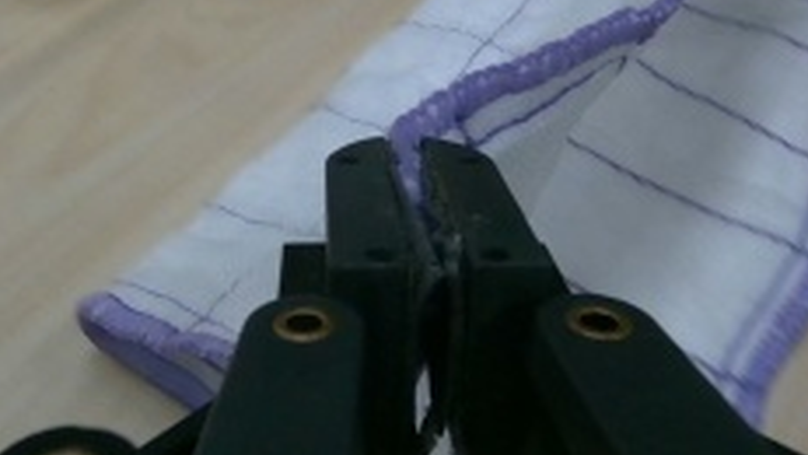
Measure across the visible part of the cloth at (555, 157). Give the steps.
Physical span ≈ 15.5 cm
Edge pixels: (417, 7), (767, 388)
Span in the image = √((767 - 417)² + (388 - 7)²) = 517 px
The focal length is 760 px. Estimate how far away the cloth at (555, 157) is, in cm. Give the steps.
Distance from the camera = focal length × physical span / span in the image = 760 × 15.5 / 517 = 22.8 cm
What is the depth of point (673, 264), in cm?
20.1
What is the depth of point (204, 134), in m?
0.222
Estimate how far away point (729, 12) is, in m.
0.275
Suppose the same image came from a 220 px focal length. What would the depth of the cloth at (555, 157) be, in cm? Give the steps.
Distance from the camera = focal length × physical span / span in the image = 220 × 15.5 / 517 = 6.6 cm
